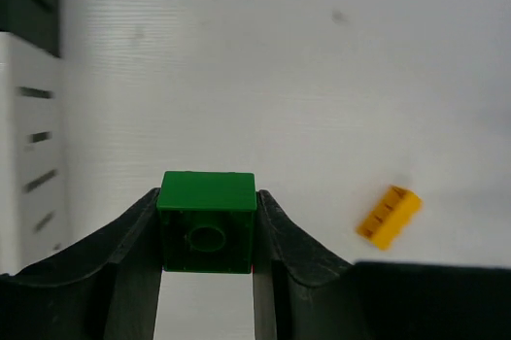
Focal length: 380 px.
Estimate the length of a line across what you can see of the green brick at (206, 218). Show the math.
Actual span ≈ 3.6 cm
Endpoints: (205, 271), (207, 172)
Span in pixels = √((207 - 205)² + (271 - 172)²) = 99 px
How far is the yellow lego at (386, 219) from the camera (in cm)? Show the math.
Actual span ≈ 6.1 cm
Endpoints: (370, 241), (409, 191)
Span in pixels = √((409 - 370)² + (241 - 191)²) = 63 px
Depth = focal length × actual span / span in pixels = 380 × 6.1 / 63 = 36.8 cm
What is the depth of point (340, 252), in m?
0.40
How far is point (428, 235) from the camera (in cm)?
41.0
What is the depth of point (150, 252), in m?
0.11
